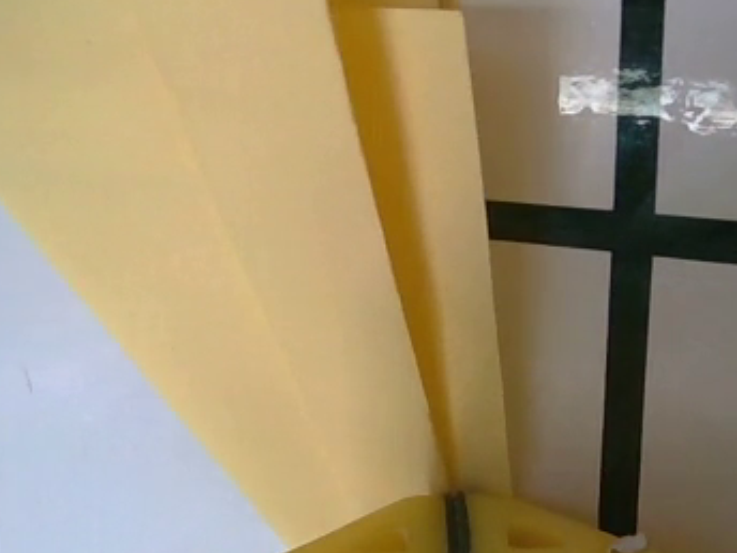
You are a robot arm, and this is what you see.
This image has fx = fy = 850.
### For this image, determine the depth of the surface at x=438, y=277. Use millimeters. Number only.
82

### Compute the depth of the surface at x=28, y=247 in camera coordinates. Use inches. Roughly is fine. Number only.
5

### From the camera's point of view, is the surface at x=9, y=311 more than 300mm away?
no

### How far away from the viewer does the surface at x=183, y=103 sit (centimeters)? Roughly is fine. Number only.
9

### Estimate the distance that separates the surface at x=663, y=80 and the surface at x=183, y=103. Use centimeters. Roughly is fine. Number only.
5

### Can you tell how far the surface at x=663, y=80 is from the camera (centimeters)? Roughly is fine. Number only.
7

